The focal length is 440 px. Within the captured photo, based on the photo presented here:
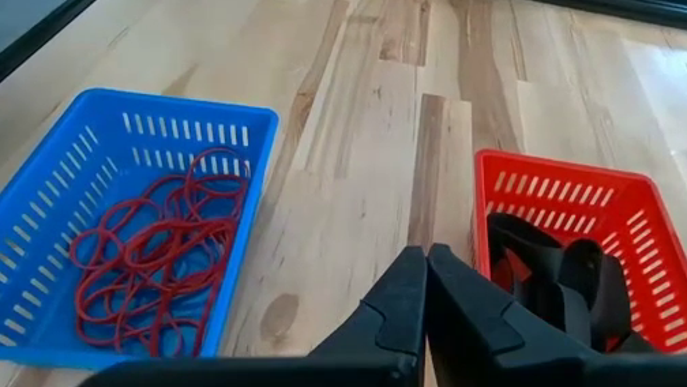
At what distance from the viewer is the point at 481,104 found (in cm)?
37.9

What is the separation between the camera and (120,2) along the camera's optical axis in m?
0.44

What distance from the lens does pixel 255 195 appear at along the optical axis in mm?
228

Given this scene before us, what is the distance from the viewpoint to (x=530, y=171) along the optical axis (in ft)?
0.85

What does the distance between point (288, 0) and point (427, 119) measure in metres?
0.21

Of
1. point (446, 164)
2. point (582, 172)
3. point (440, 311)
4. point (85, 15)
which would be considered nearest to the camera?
point (440, 311)

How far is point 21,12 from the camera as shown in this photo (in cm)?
41.1

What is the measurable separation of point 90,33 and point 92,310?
0.881 feet

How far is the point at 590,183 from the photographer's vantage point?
26.0cm

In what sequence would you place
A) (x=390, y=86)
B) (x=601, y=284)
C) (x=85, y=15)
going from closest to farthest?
(x=601, y=284) < (x=390, y=86) < (x=85, y=15)

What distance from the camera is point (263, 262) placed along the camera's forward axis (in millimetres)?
269

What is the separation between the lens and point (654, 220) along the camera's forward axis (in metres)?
0.24

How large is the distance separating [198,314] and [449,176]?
0.623ft

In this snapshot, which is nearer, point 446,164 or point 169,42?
point 446,164

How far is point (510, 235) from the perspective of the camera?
251 millimetres

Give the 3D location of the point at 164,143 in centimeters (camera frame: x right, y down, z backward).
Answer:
(-11.1, -3.1, -28.8)

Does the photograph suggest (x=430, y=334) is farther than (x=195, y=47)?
No

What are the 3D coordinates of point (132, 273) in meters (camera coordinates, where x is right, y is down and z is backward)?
(-0.112, 0.042, -0.248)

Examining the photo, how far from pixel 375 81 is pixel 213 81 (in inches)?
5.32

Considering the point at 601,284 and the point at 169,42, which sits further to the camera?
the point at 169,42

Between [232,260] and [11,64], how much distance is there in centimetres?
29.1

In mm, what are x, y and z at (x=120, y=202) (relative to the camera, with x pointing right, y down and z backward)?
(-133, 5, -281)

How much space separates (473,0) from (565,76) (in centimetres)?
15.4
